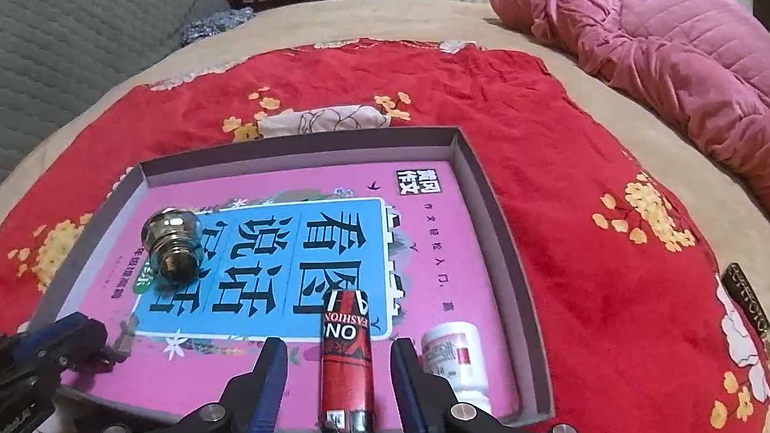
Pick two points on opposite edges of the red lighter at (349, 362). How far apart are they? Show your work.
True span ≈ 2.3 cm
Edges: (320, 363), (371, 362)
Span in the image = √((371 − 320)² + (363 − 362)²) = 51 px
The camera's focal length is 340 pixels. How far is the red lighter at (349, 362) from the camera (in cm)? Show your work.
Depth = focal length × true span ÷ span in the image = 340 × 2.3 ÷ 51 = 15.3 cm
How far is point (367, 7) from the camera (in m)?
1.035
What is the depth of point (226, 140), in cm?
33.8
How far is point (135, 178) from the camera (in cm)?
28.1
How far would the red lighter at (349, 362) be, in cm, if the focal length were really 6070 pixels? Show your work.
Depth = focal length × true span ÷ span in the image = 6070 × 2.3 ÷ 51 = 273.7 cm
